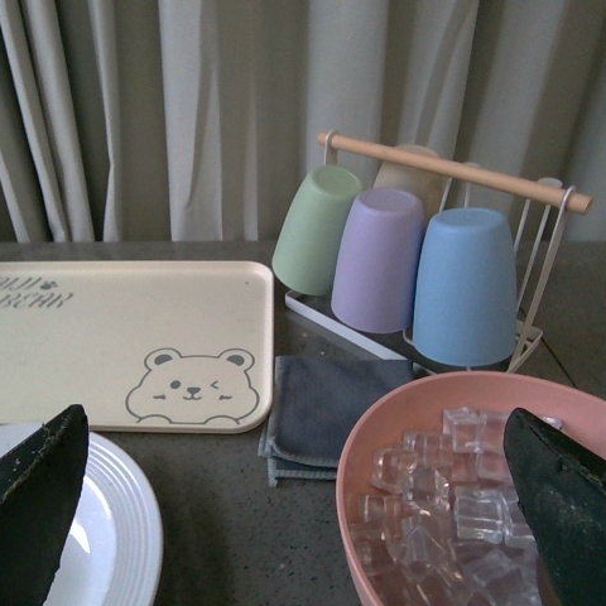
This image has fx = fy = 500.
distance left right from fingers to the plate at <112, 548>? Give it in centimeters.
Estimate: 9.4 centimeters to the left.

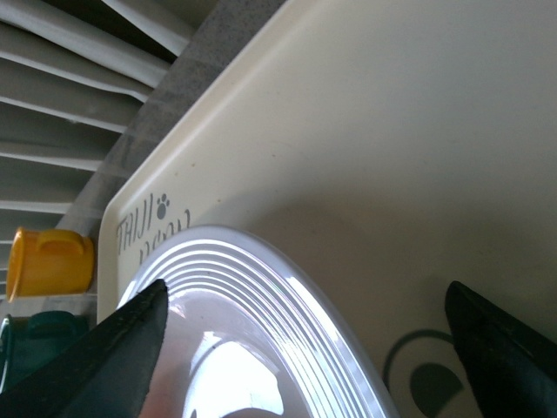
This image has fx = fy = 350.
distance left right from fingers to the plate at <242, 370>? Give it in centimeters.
Estimate: 2.5 centimeters to the left.

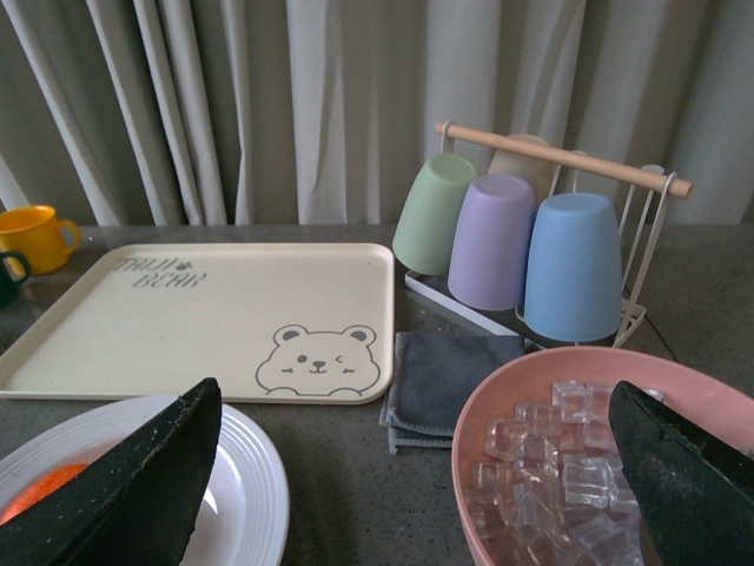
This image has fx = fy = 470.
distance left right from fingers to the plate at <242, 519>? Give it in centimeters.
Estimate: 9.4 centimeters to the left.

